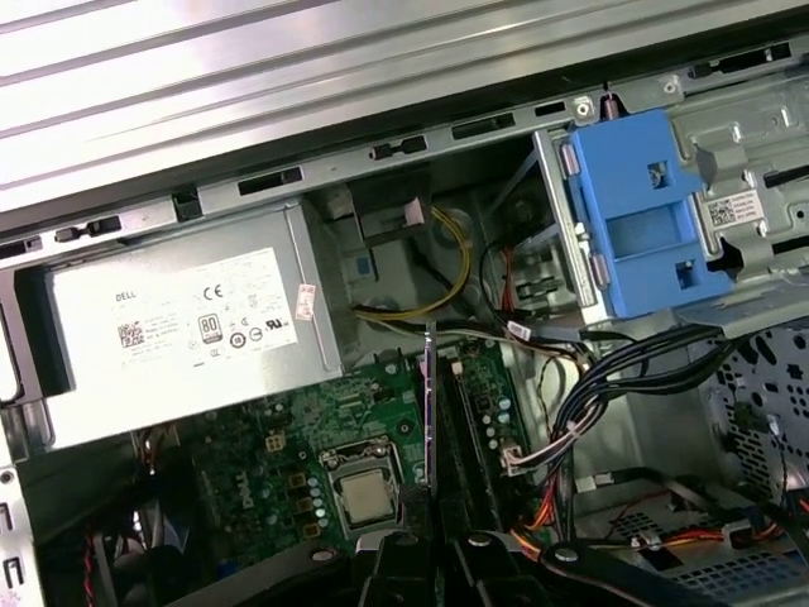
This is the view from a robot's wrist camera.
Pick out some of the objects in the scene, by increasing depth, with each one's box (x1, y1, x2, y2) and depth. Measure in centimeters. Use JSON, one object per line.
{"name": "blue plastic drive bracket", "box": [570, 110, 732, 319], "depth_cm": 20.5}
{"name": "black cable bundle", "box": [521, 325, 746, 540], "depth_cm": 29.4}
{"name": "yellow wire", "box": [356, 206, 471, 321], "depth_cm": 31.2}
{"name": "green motherboard", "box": [190, 340, 525, 568], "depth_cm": 35.1}

